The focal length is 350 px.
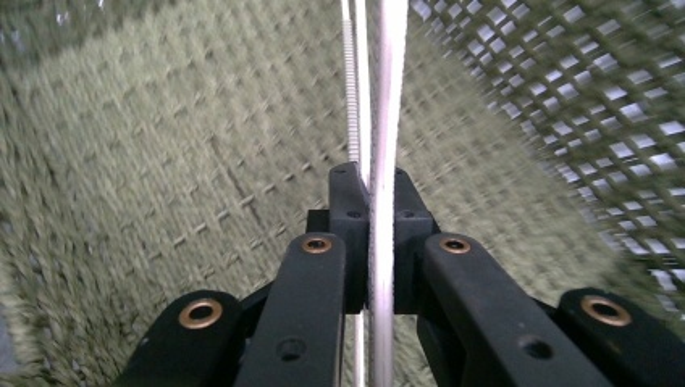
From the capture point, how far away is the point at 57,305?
0.14 meters

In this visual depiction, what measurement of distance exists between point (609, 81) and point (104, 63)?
0.29 metres

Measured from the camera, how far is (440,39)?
24.5cm

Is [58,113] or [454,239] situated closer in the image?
[454,239]

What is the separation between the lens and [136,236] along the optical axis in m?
0.19

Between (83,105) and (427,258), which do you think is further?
(83,105)

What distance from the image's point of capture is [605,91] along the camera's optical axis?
178mm

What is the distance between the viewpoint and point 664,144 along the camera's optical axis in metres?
0.17

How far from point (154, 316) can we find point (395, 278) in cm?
14.7

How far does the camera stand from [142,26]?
0.750 feet

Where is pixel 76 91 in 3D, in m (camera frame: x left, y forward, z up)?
(0.161, 0.210, 0.062)

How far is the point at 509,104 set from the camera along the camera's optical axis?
23.0 cm

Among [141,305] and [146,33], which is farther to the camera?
[146,33]

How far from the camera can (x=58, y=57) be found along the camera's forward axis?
0.22m

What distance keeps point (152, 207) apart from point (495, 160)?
0.21 metres

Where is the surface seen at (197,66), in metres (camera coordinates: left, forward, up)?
(0.093, 0.223, 0.081)

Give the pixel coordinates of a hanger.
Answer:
(386, 121)

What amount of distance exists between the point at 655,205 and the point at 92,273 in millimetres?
298
